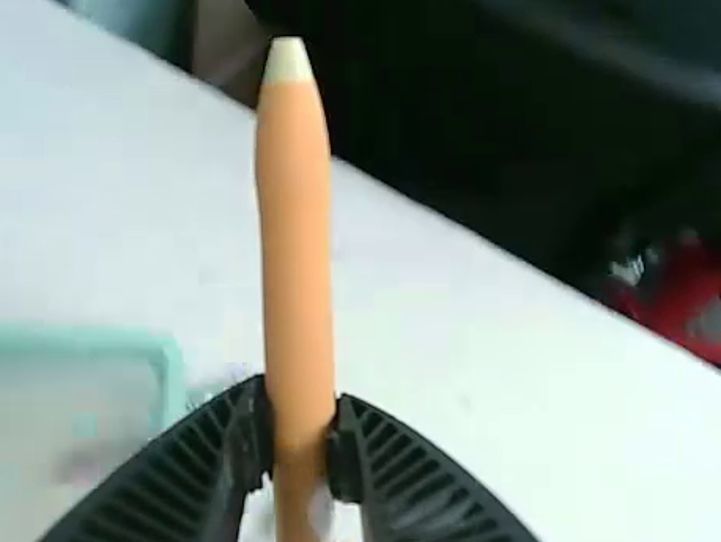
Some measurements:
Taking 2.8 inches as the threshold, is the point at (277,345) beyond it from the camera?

yes

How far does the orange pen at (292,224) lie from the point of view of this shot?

I'd estimate 4.8 inches.

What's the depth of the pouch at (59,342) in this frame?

Looks like 15.4 inches.

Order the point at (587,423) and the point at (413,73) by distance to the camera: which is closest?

It's the point at (587,423).

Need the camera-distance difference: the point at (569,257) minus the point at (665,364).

Around 10.1 inches, I think.

